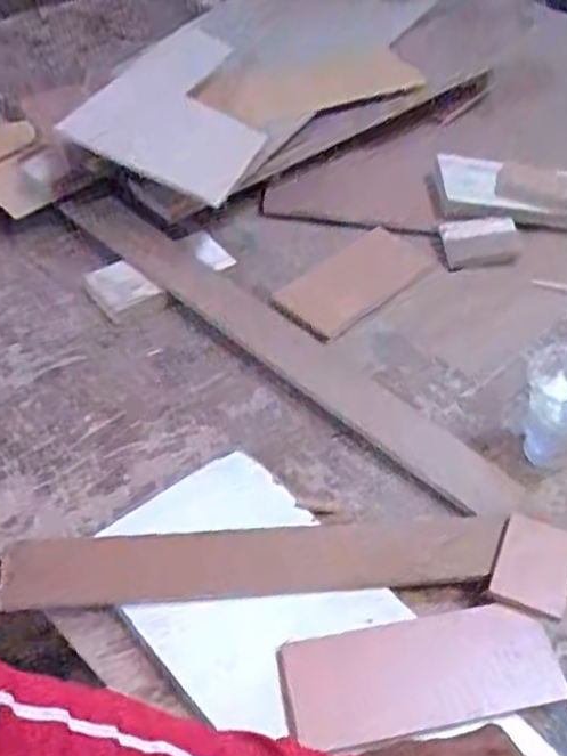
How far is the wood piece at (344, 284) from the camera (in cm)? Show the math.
Opposite edges: (296, 321), (414, 243)
Actual span ≈ 14.6 cm
Span in the image = √((414 - 296)² + (321 - 243)²) = 141 px
Focal length ≈ 720 px
Depth = focal length · actual span / span in the image = 720 · 14.6 / 141 = 74.6 cm
